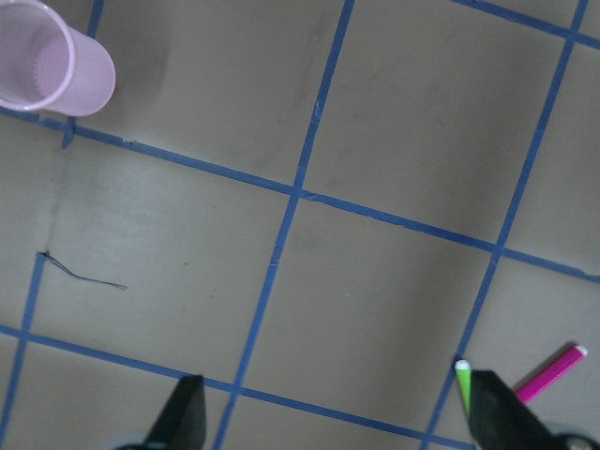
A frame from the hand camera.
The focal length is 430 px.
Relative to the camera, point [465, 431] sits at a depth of 52.0 cm.
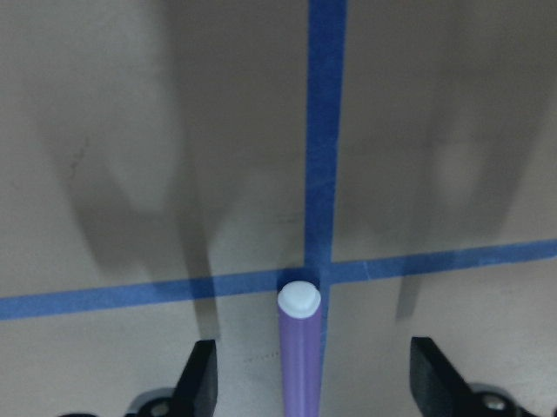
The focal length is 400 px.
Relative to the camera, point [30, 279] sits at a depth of 13.2 cm.
